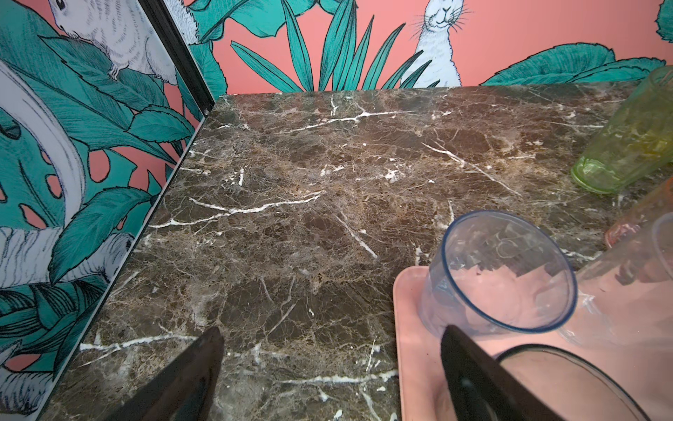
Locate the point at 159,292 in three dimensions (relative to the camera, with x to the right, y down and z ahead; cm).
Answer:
(-23.3, 11.4, 32.5)

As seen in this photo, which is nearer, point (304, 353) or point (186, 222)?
point (304, 353)

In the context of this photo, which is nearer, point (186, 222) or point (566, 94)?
point (186, 222)

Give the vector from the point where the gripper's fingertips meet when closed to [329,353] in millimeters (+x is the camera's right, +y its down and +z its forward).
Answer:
(1, 108, 175)

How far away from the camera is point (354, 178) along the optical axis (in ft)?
1.328

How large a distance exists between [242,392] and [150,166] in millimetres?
418

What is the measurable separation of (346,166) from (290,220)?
0.443ft

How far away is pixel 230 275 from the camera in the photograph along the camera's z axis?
32.9cm

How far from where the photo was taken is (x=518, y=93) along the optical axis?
1.601ft

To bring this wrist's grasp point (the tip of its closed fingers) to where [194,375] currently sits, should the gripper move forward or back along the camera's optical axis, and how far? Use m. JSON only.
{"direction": "back", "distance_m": 0.017}

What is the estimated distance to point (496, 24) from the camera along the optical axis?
1.456 feet

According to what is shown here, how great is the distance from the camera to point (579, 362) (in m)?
0.132

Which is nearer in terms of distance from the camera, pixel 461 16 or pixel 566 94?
pixel 461 16

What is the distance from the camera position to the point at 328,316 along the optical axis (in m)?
0.289

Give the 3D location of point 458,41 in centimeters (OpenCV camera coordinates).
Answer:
(25.7, -30.0, 46.9)

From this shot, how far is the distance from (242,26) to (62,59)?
0.943ft

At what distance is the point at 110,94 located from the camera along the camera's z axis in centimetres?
38.4

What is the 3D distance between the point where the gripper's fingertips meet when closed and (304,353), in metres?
0.210

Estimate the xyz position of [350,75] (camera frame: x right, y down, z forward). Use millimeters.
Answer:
(48, -269, 534)

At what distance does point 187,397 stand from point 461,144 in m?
0.477

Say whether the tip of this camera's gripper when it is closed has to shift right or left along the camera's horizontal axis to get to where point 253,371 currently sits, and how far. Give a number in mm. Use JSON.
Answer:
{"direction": "left", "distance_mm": 84}

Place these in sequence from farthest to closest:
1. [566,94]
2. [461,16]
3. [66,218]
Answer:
[566,94] > [461,16] > [66,218]

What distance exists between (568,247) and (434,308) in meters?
0.244

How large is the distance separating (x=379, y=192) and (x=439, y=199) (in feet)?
0.300

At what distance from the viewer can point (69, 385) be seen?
10.77 inches

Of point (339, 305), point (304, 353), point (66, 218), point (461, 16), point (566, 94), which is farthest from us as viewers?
point (566, 94)

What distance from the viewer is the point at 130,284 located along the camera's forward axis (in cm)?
33.5
